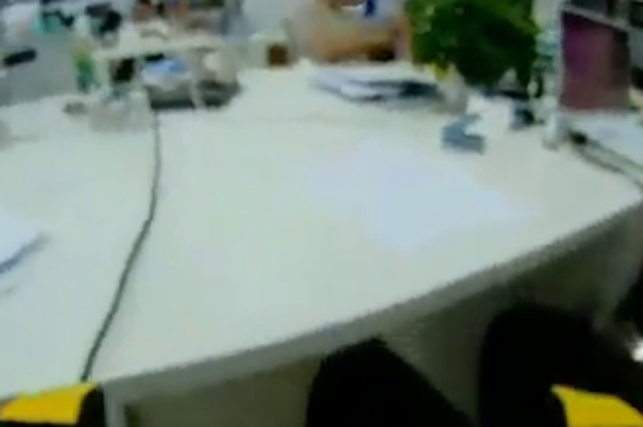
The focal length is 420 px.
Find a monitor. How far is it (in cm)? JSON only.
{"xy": [594, 40], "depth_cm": 77.1}
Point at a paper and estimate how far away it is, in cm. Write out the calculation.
Location: (414, 198)
Opposite edges: (315, 179), (508, 221)
Size in the image = sqrt((508 - 315)^2 + (221 - 179)^2) = 198 px
Real size: about 22.9 cm
Distance from the camera = focal length * real size / size in the image = 420 * 22.9 / 198 = 48.6 cm
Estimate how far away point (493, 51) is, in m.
0.747
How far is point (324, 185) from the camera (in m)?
0.484
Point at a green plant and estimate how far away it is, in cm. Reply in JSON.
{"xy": [477, 30], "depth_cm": 76.2}
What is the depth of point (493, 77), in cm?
78.0
